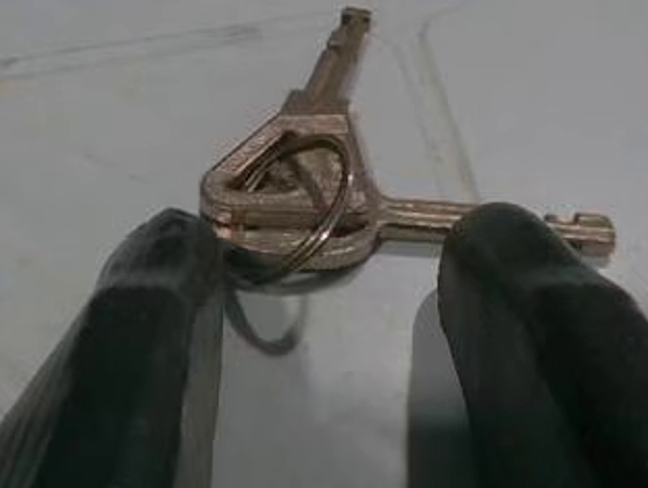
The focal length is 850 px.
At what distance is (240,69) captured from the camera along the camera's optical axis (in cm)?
14.2

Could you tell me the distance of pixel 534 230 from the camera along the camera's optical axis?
0.307 ft

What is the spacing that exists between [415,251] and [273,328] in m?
0.024

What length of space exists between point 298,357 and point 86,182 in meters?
0.043

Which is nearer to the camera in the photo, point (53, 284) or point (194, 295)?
point (194, 295)

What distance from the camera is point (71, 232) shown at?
4.67 inches

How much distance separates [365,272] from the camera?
0.121 meters

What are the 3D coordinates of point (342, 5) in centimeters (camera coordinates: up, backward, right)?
(4.4, -15.6, 0.3)

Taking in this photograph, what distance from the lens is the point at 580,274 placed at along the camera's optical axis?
8.2 centimetres

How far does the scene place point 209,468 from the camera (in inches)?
3.59

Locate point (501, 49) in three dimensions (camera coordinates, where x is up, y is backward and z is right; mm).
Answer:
(34, -149, 31)

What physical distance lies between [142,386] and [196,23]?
0.324 feet

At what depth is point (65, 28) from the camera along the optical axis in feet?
0.489

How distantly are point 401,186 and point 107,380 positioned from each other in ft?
0.224

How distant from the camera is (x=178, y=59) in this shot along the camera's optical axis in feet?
0.473

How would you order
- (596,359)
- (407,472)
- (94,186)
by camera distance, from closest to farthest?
(596,359), (407,472), (94,186)

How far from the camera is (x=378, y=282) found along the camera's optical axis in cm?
11.9

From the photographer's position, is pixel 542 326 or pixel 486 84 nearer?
pixel 542 326

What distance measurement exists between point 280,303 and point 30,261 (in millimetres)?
35

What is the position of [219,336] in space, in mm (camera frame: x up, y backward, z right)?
(-11, -100, -12)

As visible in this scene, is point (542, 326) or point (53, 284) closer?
point (542, 326)

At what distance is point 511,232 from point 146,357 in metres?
0.043

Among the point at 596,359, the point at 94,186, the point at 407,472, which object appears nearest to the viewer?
the point at 596,359
